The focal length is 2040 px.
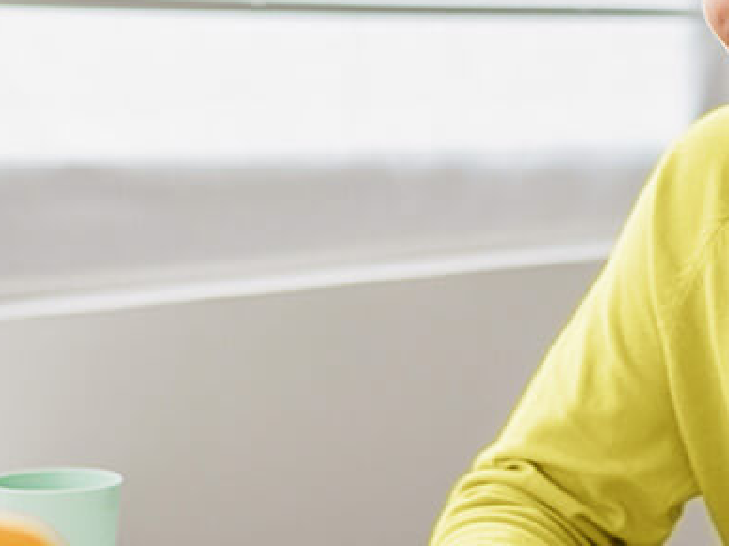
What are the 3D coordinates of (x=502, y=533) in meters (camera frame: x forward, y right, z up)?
(1.34, 0.09, -0.17)

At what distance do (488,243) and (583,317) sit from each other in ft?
2.61

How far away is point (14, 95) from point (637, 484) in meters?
0.69

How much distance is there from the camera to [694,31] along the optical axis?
261cm

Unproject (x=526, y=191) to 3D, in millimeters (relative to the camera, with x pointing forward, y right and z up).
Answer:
(2341, 186, 94)

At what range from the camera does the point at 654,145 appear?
255cm

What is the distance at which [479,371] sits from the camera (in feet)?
7.04

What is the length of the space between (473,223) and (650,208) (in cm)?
79

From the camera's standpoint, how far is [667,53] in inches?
101

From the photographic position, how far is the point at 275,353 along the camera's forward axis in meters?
1.90

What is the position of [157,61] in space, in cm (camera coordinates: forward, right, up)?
(195, -19, 20)

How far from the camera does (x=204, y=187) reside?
198 cm

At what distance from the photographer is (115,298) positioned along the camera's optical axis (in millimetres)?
1830

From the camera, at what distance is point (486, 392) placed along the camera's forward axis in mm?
2157

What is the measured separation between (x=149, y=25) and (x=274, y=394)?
1.20 ft

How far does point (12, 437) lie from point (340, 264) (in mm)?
528

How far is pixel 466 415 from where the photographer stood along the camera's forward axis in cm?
213
